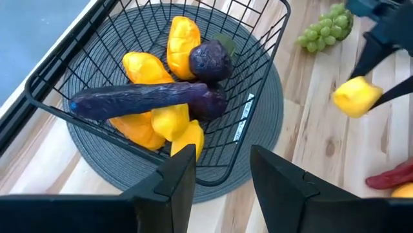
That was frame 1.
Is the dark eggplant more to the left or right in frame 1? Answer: Left
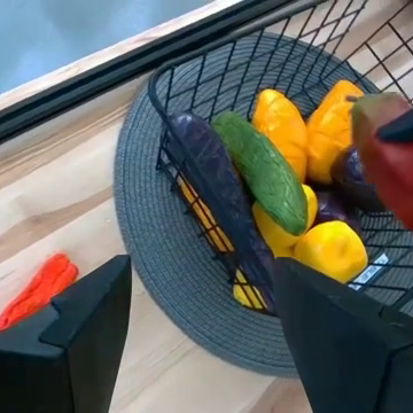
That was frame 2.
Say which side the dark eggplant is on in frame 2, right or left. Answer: Right
